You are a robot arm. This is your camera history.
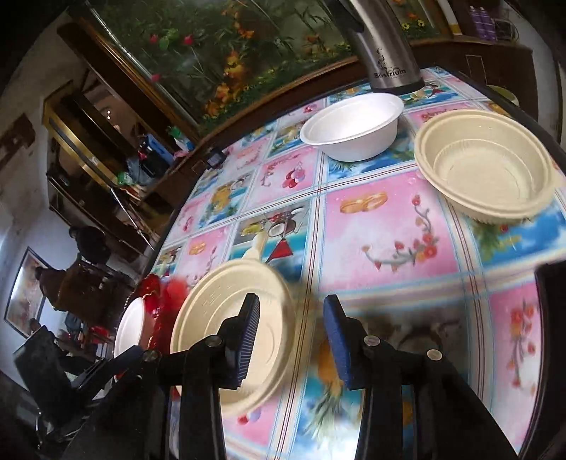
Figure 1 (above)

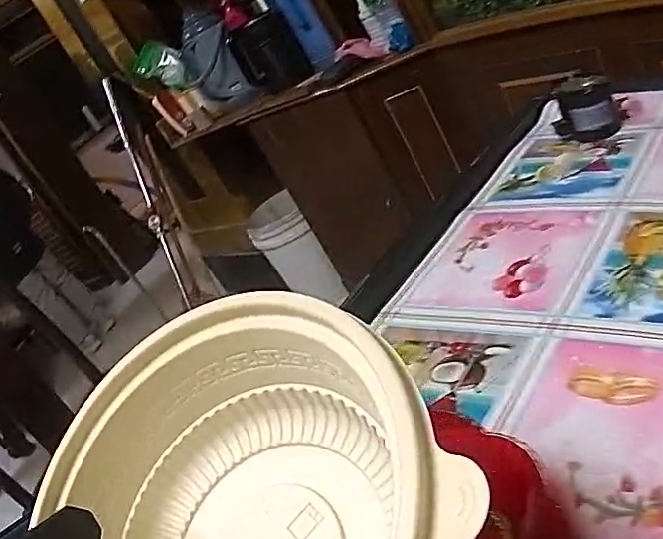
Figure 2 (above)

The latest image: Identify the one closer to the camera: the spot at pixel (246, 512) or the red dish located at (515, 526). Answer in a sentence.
From the camera's viewpoint, the closer of the spot at pixel (246, 512) and the red dish located at (515, 526) is the spot at pixel (246, 512).

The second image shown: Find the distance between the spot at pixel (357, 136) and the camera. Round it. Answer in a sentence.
The spot at pixel (357, 136) lies at roughly 162 centimeters from the camera.

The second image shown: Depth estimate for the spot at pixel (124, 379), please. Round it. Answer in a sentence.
Measured from the camera, the spot at pixel (124, 379) is 20 centimeters away.

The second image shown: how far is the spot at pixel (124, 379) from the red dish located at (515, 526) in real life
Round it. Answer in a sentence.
The red dish located at (515, 526) and the spot at pixel (124, 379) are 17 centimeters apart.

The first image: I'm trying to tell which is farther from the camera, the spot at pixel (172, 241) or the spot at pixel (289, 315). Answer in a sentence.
Ranking the spot at pixel (172, 241) and the spot at pixel (289, 315) by depth, the farther comes out as the spot at pixel (172, 241).

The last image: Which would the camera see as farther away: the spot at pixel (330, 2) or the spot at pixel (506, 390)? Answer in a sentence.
Of the spot at pixel (330, 2) and the spot at pixel (506, 390), the camera is farther from the spot at pixel (330, 2).

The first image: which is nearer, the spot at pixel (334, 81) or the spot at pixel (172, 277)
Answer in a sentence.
Of the spot at pixel (172, 277) and the spot at pixel (334, 81), the one nearer the lens is the spot at pixel (172, 277).

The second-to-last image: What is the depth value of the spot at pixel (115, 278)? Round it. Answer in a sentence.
The distance from the camera to the spot at pixel (115, 278) is 120 centimeters.

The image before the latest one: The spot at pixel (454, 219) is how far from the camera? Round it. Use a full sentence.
The distance between the camera and the spot at pixel (454, 219) comes out to 15 centimeters.

